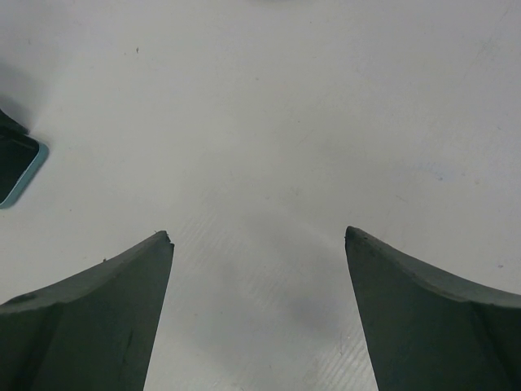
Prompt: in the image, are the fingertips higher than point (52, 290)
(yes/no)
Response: yes

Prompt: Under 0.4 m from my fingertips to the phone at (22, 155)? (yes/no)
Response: yes

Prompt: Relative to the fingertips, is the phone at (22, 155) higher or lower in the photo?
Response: higher

